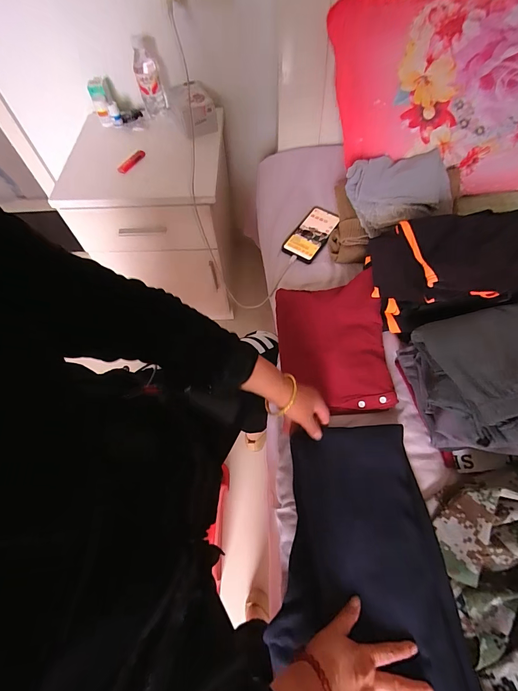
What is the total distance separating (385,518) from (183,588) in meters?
0.28

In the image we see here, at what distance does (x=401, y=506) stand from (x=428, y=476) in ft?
0.26

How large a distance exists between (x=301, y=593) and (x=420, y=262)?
53.4cm

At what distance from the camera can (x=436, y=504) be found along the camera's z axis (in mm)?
487

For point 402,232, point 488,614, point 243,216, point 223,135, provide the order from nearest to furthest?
1. point 488,614
2. point 402,232
3. point 223,135
4. point 243,216

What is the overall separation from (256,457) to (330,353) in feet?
1.79

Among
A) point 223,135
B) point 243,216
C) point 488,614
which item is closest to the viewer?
point 488,614

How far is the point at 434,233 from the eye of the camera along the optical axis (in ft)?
1.85

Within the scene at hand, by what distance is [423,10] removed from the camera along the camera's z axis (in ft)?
2.10

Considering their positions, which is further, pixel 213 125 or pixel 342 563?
pixel 213 125

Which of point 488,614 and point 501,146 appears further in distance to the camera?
point 501,146

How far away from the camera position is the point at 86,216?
2.642ft

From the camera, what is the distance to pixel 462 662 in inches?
15.33

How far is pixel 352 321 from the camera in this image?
631mm

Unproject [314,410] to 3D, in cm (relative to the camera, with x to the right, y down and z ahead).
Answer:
(8.4, 9.8, 49.8)

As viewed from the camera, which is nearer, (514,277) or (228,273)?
(514,277)

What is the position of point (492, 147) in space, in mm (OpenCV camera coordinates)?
(490, -416, 688)

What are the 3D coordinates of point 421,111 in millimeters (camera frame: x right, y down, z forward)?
(336, -484, 678)

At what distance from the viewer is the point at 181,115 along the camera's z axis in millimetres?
851

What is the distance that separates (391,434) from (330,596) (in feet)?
0.79

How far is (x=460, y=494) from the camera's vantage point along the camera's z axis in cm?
46.5

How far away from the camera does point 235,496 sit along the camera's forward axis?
0.96 m

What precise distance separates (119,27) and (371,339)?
884 mm
